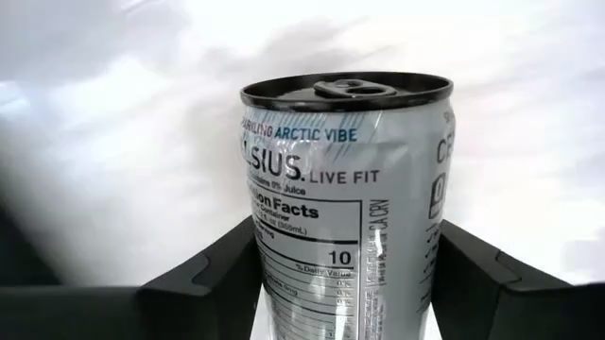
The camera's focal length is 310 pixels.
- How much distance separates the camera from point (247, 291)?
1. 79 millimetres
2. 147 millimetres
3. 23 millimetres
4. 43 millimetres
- 1
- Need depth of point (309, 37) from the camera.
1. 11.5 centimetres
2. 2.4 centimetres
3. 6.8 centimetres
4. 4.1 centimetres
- 1
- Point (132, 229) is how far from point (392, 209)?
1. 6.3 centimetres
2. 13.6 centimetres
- 2
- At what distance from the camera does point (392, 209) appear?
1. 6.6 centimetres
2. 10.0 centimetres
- 1
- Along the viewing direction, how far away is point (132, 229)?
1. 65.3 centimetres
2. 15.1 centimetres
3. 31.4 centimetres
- 2
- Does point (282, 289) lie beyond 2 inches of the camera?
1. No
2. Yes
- 2
